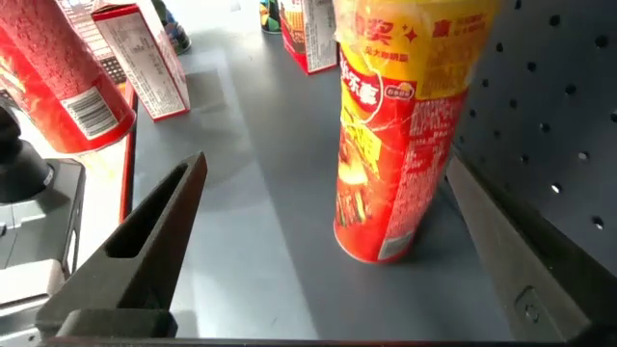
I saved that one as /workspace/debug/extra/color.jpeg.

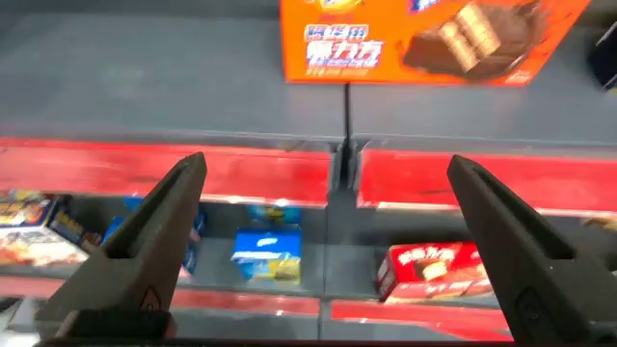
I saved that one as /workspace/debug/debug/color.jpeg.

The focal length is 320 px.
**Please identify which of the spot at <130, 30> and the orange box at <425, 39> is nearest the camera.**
the orange box at <425, 39>

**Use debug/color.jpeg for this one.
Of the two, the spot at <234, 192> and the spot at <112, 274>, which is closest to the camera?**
the spot at <112, 274>

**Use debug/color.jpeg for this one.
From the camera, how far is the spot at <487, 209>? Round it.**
10 cm

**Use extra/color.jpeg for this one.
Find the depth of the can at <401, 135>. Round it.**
15 cm

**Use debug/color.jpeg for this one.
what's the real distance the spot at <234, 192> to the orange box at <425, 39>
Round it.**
17 cm

